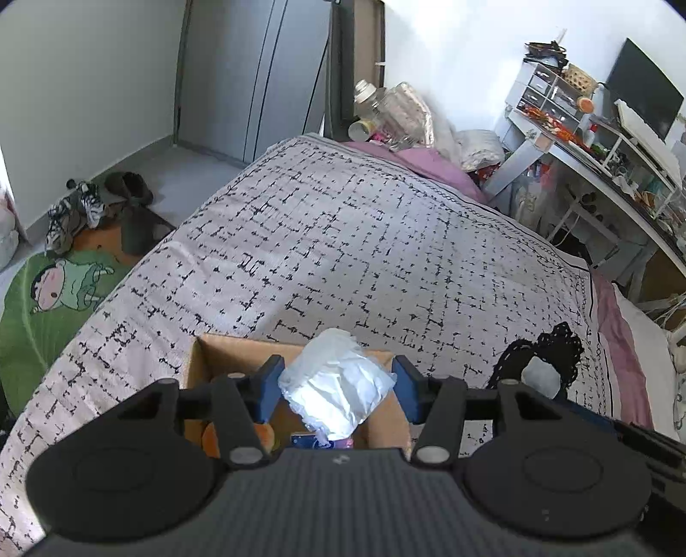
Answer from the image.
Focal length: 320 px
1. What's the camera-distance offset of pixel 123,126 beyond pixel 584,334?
The extra depth of pixel 123,126 over pixel 584,334 is 547 mm.
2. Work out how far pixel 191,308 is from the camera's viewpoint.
Pixel 191,308 is at a depth of 323 mm.
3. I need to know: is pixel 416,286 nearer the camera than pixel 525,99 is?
yes
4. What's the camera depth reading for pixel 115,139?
The distance between the lens and pixel 115,139 is 1010 mm.
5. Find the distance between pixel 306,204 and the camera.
From the viewpoint of this photo, pixel 306,204 is 492 mm away.
